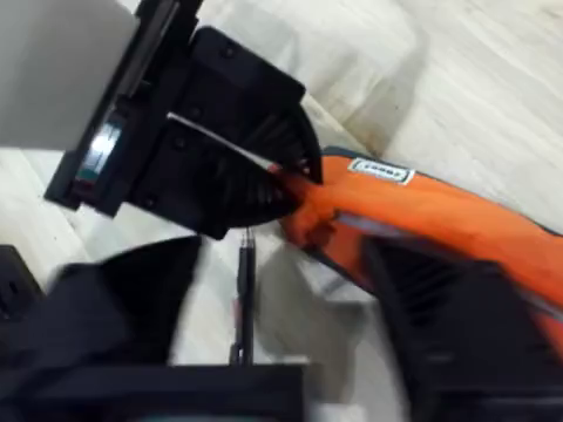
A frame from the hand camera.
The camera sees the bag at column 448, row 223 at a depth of 0.200 metres.
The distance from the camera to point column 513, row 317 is 0.120 metres.
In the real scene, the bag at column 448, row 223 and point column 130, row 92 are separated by 0.149 metres, point to point.
